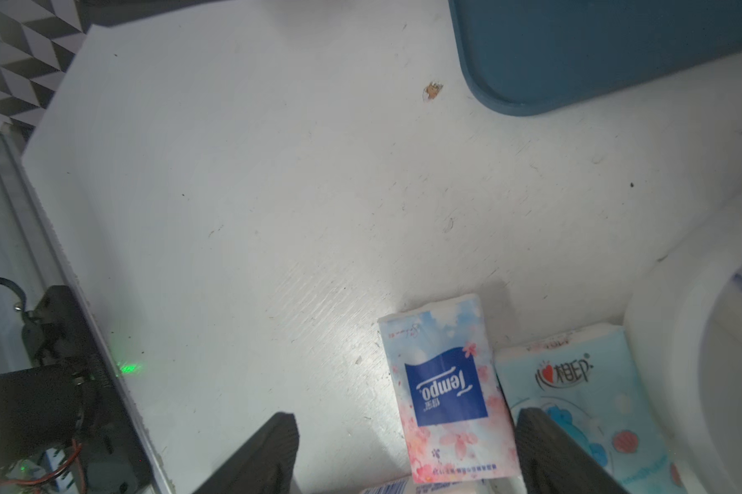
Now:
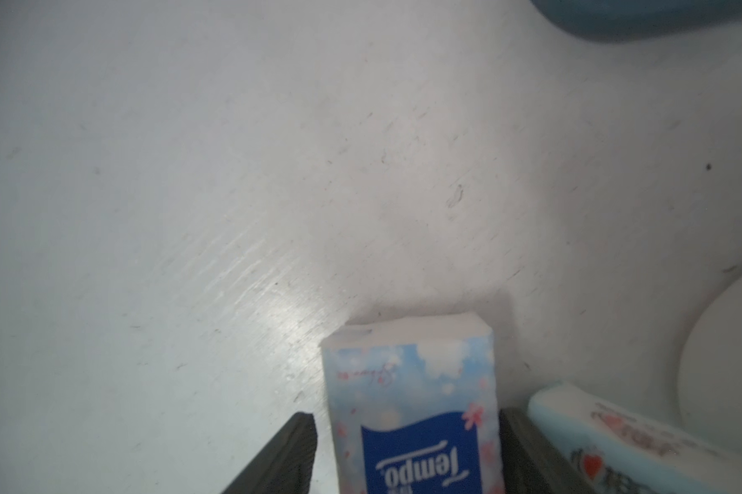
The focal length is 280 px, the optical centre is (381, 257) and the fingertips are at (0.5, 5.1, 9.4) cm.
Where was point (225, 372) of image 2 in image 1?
[316, 344]
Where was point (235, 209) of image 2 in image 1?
[322, 246]
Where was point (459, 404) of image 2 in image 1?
[459, 342]
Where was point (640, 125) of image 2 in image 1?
[572, 164]
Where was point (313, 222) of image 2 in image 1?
[365, 249]
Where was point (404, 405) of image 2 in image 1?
[427, 347]
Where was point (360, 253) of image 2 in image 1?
[392, 266]
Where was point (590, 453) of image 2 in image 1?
[543, 367]
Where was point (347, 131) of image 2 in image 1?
[381, 194]
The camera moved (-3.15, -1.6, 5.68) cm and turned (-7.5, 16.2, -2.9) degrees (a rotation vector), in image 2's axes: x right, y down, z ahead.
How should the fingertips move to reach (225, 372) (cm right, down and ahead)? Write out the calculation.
Same point in image 1: (316, 344)
Lens distortion: small
Corrected for the turn = (316, 344) rotated by (7.5, -16.2, 2.9) degrees = (224, 307)
Parallax in y = 307 − 372 = -65 px
Pixels from centre = 307 − 257 = 50 px
Depth = (focal length × move down − pixels from centre × move ahead) / parallax = (280 × (-1.6) − 50 × 5.68) / (-65) = (-448 − 284) / (-65) = -732 / (-65) = 11.3 cm
Right of the camera ≈ -6.3 cm
Down from the camera ≈ 4.3 cm
From the fingertips = (right, down, depth) − fingertips = (-6.3, 4.3, 11.3) − (0.5, 5.1, 9.4) = (-6.8, -0.8, 1.9) cm
Would the fingertips close on that exact spot? no
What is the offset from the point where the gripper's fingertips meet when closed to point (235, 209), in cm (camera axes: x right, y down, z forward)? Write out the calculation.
Same point in image 1: (322, 246)
Lens distortion: small
Corrected for the turn = (322, 246) rotated by (7.5, -16.2, 2.9) degrees = (231, 200)
Parallax in y = 200 − 209 = -9 px, too small to triangulate
Depth ≈ 10.3 cm
Right of the camera = (x − centre x) × depth / focal length = (235 − 381) × 10.3 / 280 = -5.4 cm
Down from the camera = (y − centre y) × depth / focal length = (209 − 257) × 10.3 / 280 = -1.8 cm
From the fingertips = (right, down, depth) − fingertips = (-5.4, -1.8, 10.3) − (0.5, 5.1, 9.4) = (-5.9, -6.9, 0.9) cm
Would the fingertips close on that exact spot? no
